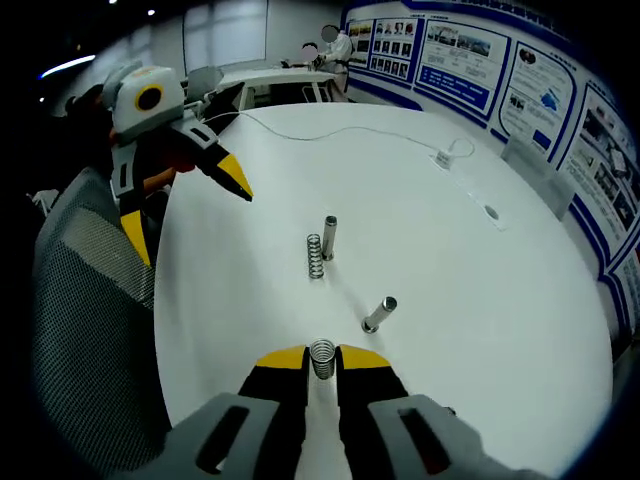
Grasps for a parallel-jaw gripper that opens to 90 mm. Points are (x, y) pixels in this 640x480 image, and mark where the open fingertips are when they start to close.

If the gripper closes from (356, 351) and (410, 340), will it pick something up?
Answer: No

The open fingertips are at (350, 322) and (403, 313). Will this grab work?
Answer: Yes

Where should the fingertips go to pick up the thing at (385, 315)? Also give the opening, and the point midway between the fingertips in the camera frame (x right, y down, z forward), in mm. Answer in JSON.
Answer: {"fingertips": [[364, 303], [392, 328]], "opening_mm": 34, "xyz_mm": [47, 59, 172]}

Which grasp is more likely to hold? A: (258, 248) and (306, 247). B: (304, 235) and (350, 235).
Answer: B

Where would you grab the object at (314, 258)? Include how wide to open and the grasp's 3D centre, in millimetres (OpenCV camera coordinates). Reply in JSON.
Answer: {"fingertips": [[311, 232], [341, 254]], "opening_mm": 41, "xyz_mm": [2, -5, 217]}

